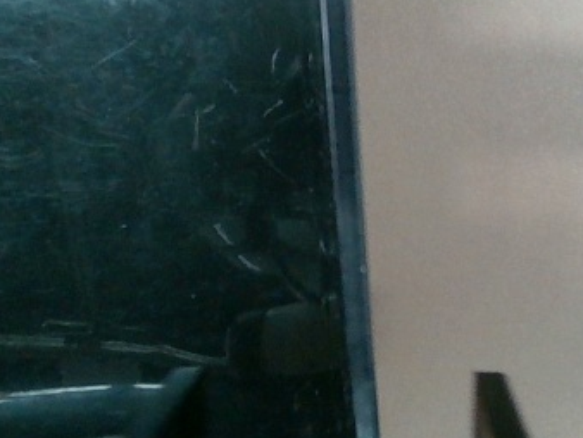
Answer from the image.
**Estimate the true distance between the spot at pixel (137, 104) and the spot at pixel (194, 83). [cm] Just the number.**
1.8

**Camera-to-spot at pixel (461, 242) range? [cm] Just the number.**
20.6

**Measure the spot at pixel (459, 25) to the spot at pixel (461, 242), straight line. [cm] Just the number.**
6.7

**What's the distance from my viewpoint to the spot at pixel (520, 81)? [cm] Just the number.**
18.6

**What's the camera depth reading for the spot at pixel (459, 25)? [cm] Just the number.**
18.2

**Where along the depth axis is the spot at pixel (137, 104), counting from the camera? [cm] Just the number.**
19.9

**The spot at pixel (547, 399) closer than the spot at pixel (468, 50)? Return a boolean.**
False

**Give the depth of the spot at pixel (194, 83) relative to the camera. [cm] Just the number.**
19.5

